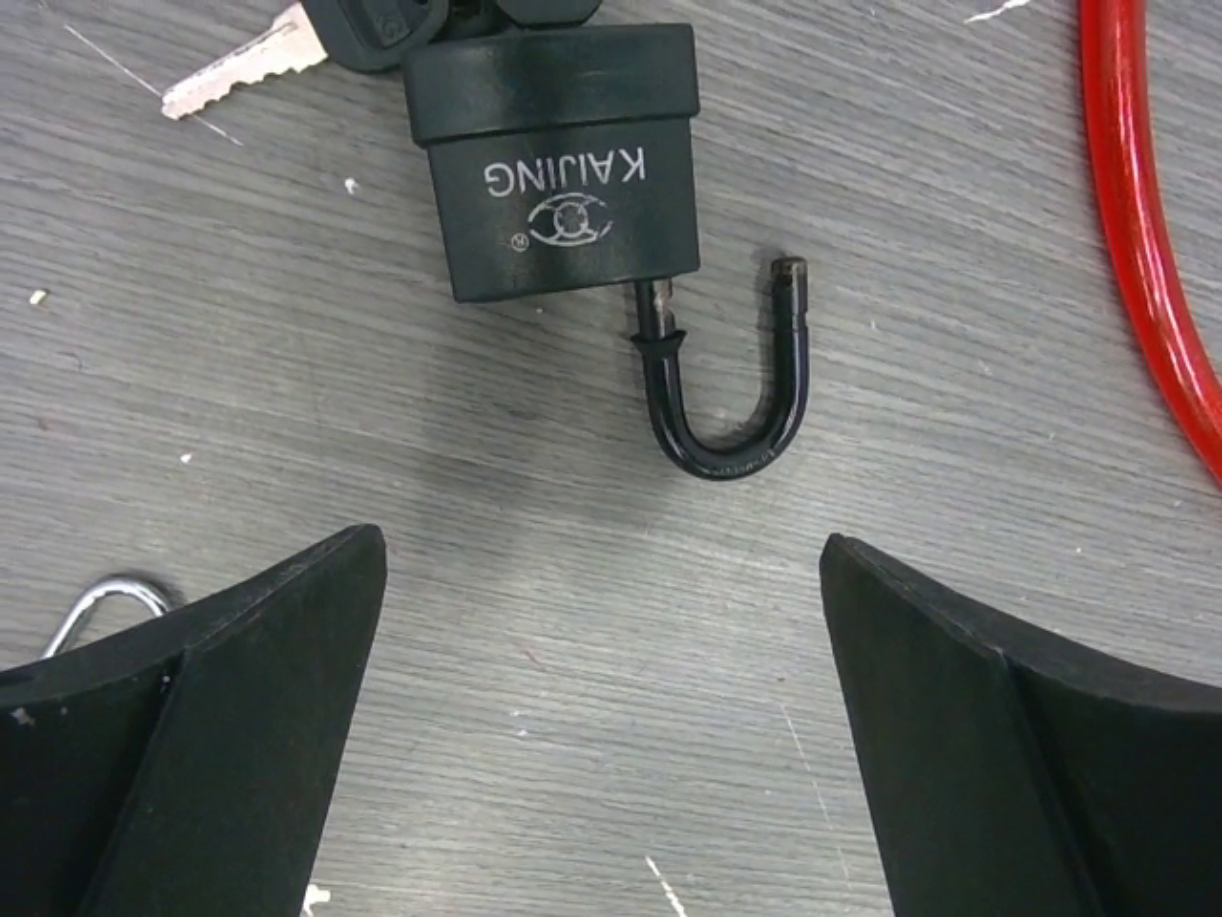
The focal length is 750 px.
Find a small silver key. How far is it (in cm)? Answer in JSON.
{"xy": [291, 46], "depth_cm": 15.0}
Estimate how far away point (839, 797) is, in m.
0.227
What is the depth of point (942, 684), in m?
0.095
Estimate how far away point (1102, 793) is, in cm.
6.5
